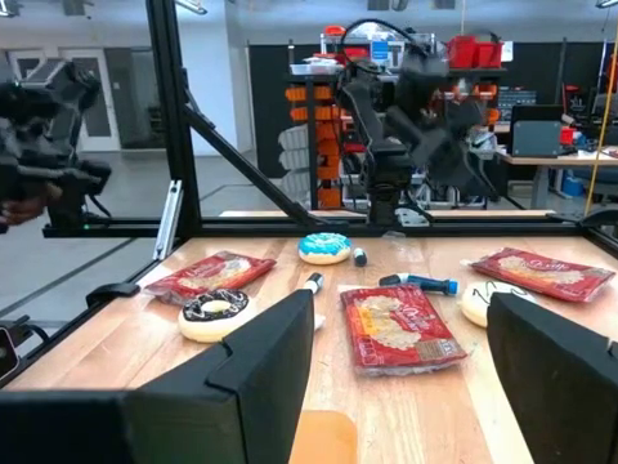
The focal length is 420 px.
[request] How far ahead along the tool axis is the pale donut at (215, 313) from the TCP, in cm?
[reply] 28.8 centimetres
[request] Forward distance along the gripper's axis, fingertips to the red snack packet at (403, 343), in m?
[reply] 0.248 metres
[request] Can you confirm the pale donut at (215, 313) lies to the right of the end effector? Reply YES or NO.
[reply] NO
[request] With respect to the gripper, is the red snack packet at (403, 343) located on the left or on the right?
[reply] Right
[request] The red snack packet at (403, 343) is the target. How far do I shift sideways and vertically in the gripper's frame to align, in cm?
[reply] Right: 3.2 centimetres; down: 18.8 centimetres
